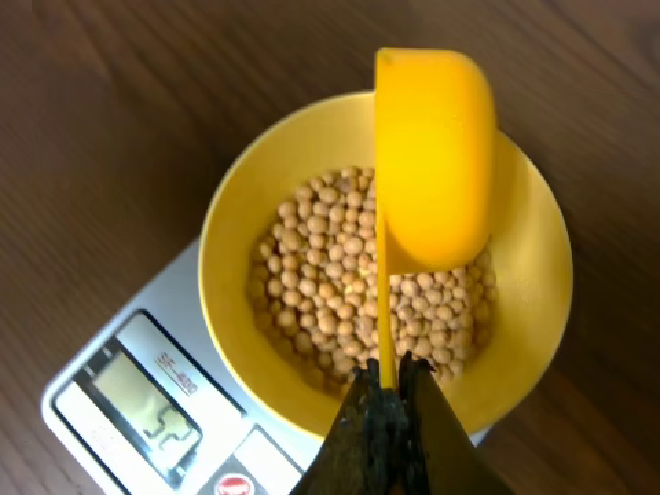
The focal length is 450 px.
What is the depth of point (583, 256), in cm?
23.3
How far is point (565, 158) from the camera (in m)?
0.251
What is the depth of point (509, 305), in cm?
16.6
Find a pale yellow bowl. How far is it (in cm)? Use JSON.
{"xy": [318, 142], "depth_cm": 16.8}
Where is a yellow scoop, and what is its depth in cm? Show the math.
Pixel: (433, 101)
Edge pixels: (377, 217), (487, 217)
Apparent size = 487 - 377 = 110 px
Actual size ≈ 2.8 cm
Distance = focal length * actual size / apparent size = 450 * 2.8 / 110 = 11.5 cm
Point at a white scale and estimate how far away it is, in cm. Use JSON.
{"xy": [150, 411], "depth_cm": 18.5}
